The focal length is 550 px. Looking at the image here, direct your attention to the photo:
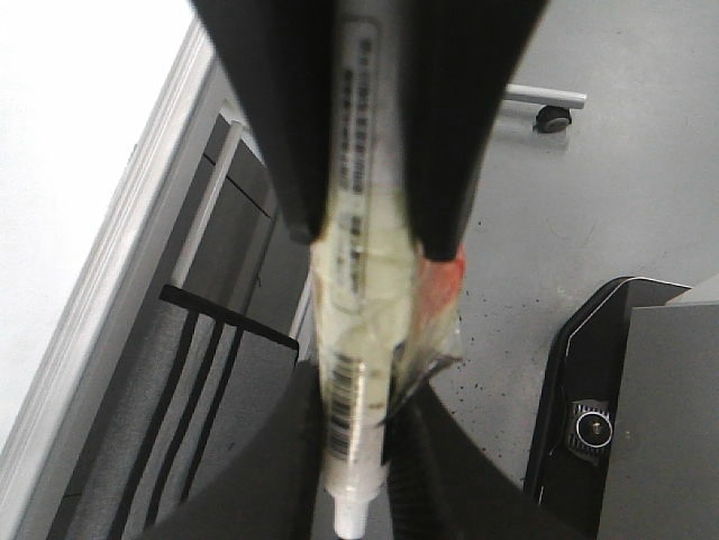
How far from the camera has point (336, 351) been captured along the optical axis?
9.4cm

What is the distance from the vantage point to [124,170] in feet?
0.947

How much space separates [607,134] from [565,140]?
79 mm

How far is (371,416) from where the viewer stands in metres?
0.098

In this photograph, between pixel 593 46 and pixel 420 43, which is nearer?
pixel 420 43

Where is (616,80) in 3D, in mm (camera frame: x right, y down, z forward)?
(530, -346, 1157)

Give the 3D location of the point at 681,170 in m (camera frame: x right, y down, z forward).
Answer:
(0.612, -0.147, 1.066)

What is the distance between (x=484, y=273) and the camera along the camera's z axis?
3.518ft

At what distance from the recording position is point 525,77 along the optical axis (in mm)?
1202

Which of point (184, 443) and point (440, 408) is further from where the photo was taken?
point (184, 443)

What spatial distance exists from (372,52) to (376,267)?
0.102ft

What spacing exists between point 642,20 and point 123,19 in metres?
1.214

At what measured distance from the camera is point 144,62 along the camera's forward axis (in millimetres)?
294

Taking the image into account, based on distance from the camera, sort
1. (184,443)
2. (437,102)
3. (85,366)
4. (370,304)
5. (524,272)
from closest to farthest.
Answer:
1. (437,102)
2. (370,304)
3. (85,366)
4. (184,443)
5. (524,272)

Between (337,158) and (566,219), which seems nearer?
(337,158)

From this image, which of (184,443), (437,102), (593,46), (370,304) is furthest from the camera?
(593,46)

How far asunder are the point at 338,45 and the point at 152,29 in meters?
0.266

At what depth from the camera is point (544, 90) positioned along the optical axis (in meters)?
1.102

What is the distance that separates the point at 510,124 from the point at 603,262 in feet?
1.138

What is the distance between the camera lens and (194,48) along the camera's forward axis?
1.019 feet

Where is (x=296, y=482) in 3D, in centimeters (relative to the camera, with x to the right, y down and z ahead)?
(-0.8, 3.0, 7.1)

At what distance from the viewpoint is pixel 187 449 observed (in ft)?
1.459

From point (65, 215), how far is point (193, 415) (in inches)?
8.96
